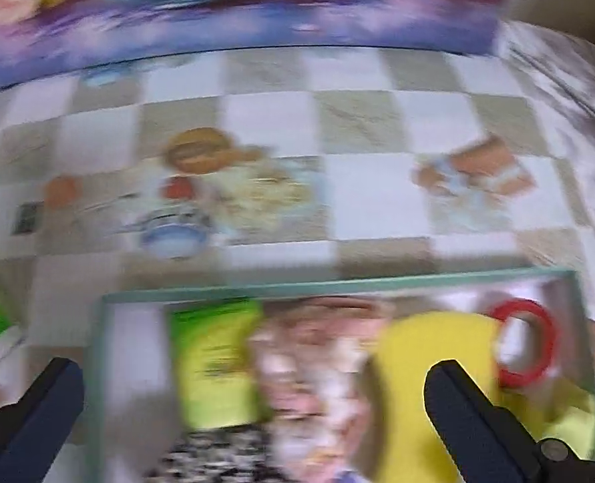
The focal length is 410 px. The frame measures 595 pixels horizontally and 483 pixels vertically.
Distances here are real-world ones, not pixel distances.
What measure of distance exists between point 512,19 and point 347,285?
391 millimetres

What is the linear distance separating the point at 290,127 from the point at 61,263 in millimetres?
184

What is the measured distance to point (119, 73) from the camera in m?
0.30

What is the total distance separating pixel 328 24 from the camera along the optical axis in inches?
12.09

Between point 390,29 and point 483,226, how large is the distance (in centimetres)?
18.3

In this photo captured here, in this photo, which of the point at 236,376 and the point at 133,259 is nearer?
the point at 236,376

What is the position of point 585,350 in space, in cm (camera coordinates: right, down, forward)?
(18.7, 6.8, 20.9)

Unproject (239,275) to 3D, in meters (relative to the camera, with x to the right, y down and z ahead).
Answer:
(-0.034, 0.020, 0.241)

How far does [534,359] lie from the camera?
0.23m

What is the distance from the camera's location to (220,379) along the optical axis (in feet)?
0.63

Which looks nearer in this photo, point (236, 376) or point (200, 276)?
point (236, 376)

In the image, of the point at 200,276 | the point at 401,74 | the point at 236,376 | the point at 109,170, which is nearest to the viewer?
the point at 236,376

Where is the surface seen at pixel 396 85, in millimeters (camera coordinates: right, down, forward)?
(82, -125, 308)

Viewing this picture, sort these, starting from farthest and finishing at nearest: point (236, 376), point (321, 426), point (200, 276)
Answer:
point (200, 276)
point (236, 376)
point (321, 426)

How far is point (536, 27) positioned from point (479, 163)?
10.14 inches

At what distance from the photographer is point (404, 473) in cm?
17.5

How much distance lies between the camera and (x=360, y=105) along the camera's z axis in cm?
29.7

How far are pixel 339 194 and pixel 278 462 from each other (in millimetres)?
168

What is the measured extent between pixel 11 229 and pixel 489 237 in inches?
13.34

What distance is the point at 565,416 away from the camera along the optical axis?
15.3 cm

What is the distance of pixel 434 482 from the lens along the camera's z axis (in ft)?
0.56

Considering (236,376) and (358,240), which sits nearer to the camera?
(236,376)

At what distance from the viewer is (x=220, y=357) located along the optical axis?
0.644 feet
